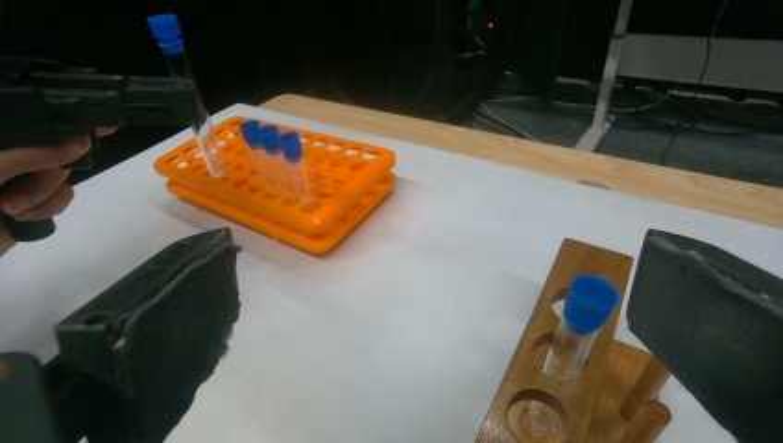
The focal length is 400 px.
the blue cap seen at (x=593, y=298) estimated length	2.1 centimeters.
